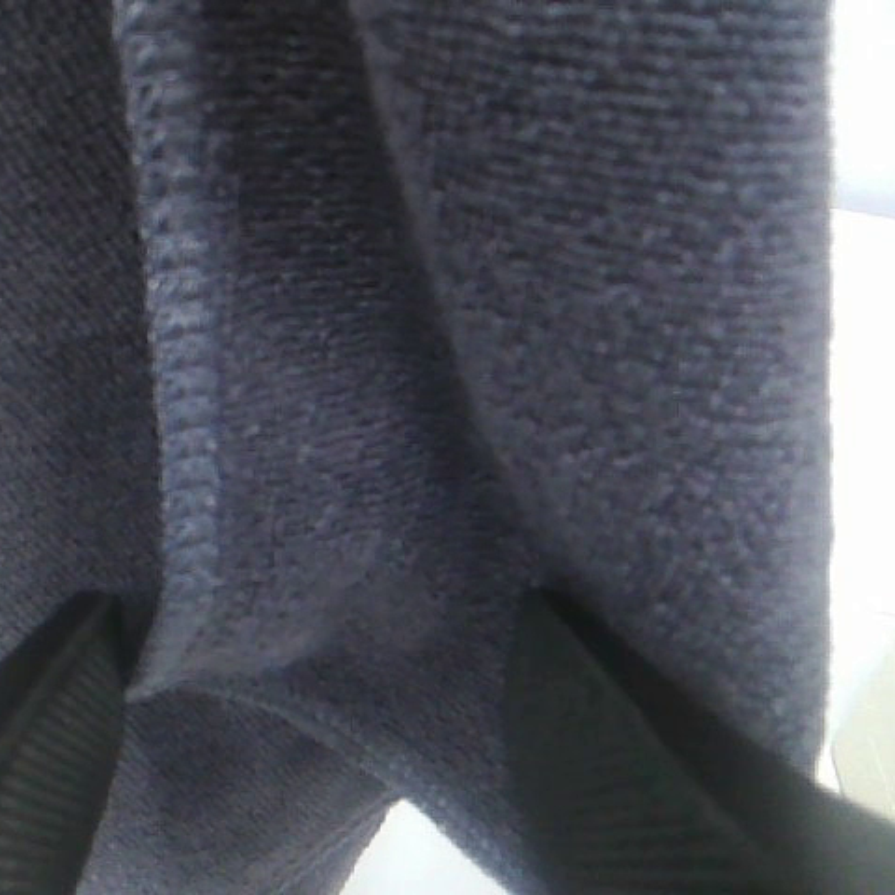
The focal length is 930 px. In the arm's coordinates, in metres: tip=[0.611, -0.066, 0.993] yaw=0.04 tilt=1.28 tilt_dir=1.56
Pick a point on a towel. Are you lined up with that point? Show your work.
Towel: at (316, 375)
Spot straight below the gripper: (314, 666)
Gap right in the picture ≈ -0.007 m
Gap up in the picture ≈ 0.012 m
Picture right, in the arm's axes = (cos(yaw), sin(yaw)) = (cos(0.04), sin(0.04)) = (0.999, 0.040)
Picture up, in the arm's axes = (-sin(yaw), cos(yaw)) = (-0.040, 0.999)
Move = gap right · picture right + gap up · picture up = -0.007 · (0.999, 0.040) + 0.012 · (-0.040, 0.999) = (-0.007, 0.012) m
Goal = tip + move = (0.611, -0.066) + (-0.007, 0.012) = (0.604, -0.054) m
Distance to move = √((-0.007)² + 0.012²) = 0.014 m
Lined up (within 0.02 m)? 0.014 < 0.02, so yes
